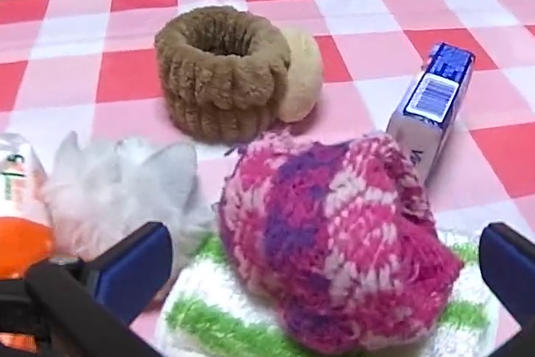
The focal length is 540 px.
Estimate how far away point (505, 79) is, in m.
0.337
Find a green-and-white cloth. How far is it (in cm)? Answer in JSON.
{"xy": [215, 310], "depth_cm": 17.4}
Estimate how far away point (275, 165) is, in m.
0.170
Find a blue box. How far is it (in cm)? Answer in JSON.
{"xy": [436, 114], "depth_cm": 22.3}
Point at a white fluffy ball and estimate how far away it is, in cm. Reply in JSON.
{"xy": [121, 190], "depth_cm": 17.5}
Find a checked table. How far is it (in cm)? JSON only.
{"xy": [512, 30], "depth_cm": 38.8}
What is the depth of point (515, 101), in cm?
31.9
